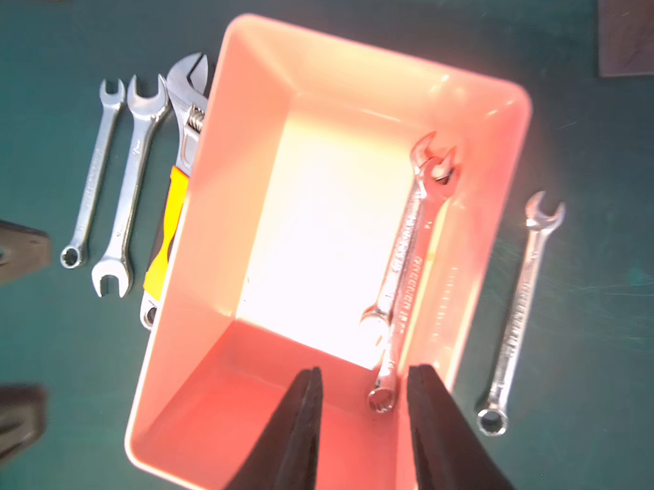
I need to move sideways to line up with the chrome open-end wrench near 435,190, and the move is 5.7 cm right.
The side offset from the fingertips to the salmon-pink storage box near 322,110 works out to 2.8 cm left.
Your fingertips get to the silver open-end wrench near 148,110 if you move the hand 16.8 cm left, 4.5 cm up and 19.9 cm forward.
The camera is separated from the chrome open-end wrench near 435,190 by 23.6 cm.
The remaining forward travel before the fingers are even with the salmon-pink storage box is 18.9 cm.
To point straight at the salmon-pink storage box, the robot's hand shifts in its camera picture up.
